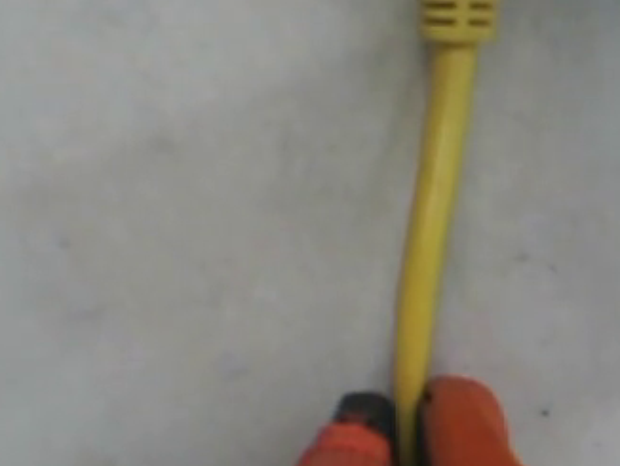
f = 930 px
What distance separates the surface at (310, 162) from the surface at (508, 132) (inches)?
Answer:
approx 1 in
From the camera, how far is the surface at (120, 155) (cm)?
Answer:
13 cm, roughly.
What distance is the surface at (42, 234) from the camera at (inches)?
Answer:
Estimated at 5 in.
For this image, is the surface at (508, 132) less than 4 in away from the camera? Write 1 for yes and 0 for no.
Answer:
0
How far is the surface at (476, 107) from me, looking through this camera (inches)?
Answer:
Looks like 5 in.
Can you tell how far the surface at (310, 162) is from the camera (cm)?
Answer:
I'd estimate 13 cm.
